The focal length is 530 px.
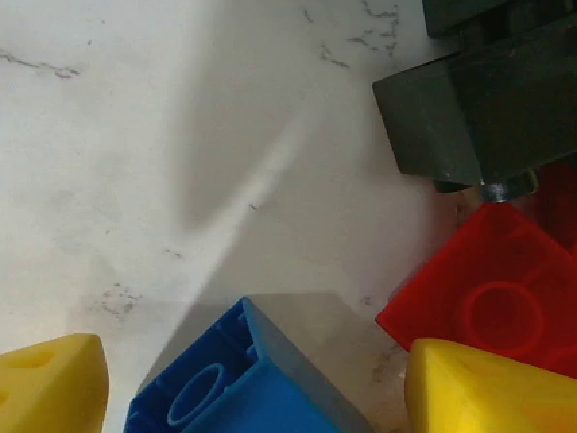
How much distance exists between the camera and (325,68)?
0.335 feet

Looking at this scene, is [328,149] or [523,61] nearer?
[523,61]

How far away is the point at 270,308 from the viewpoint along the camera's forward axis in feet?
0.351

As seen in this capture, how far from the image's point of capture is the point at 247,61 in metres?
0.099

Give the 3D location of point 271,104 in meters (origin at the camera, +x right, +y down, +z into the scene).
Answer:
(-0.003, -0.022, 0.101)

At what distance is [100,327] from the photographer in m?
0.101

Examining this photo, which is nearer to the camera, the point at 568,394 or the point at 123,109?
the point at 568,394

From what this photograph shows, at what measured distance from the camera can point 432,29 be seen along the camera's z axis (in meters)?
0.101

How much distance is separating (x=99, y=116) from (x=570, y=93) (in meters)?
0.078

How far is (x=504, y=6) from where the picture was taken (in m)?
0.080

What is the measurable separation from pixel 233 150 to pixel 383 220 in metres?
0.033

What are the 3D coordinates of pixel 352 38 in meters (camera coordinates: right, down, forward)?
(0.012, -0.035, 0.102)

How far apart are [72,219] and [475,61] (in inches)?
2.93

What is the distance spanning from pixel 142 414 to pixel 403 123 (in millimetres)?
69

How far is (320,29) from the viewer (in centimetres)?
10.1

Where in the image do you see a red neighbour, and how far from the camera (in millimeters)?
[510,308], 99 millimeters

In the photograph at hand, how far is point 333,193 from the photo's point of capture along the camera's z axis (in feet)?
0.348
